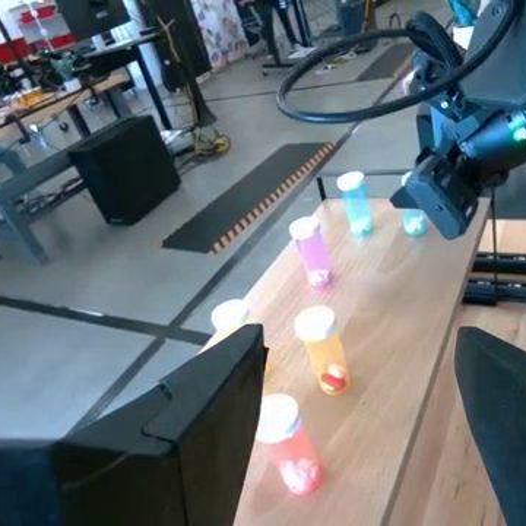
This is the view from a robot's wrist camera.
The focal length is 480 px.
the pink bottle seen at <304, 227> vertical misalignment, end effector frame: down 5.3 cm
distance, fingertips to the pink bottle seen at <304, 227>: 30.9 cm
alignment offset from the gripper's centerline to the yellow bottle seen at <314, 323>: left 1.8 cm, down 8.2 cm
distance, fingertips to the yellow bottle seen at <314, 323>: 19.5 cm
